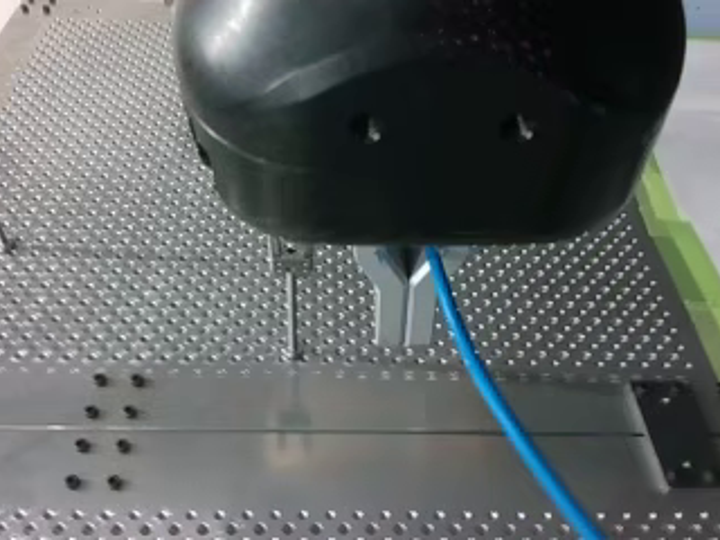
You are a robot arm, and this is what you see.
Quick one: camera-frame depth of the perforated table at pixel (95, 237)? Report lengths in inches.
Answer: 26.7in
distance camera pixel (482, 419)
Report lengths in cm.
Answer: 56.0cm
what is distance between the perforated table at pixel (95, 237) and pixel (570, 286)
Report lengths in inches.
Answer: 18.5in
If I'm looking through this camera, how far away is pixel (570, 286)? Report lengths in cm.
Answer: 67.4cm
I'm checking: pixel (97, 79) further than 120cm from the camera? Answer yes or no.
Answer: No
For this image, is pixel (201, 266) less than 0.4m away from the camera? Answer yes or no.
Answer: No
